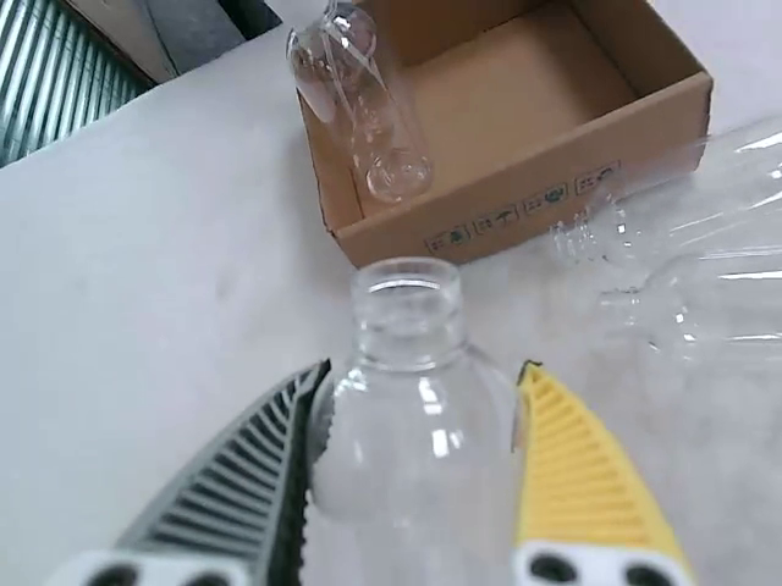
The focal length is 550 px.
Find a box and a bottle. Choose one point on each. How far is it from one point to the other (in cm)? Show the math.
Box: pixel (541, 97), depth ≈ 29.1 cm
Bottle: pixel (413, 448), depth ≈ 9.5 cm
Offset in the image plane ≈ 15.1 cm
Depth offset = 29.1 - 9.5 = 19.6 cm
Distance = √(offset in the image plane² + depth offset²) = √(15.1² + 19.6²) = 24.7 cm
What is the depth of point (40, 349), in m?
0.33
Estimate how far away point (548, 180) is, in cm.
22.2
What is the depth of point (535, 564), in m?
0.07
